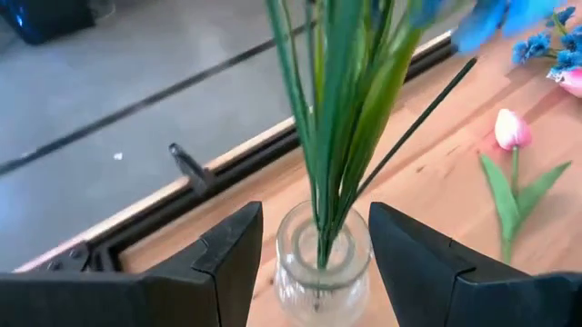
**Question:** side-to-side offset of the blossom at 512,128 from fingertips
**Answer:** 23.2 cm right.

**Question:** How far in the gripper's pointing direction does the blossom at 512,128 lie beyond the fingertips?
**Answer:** 22.3 cm.

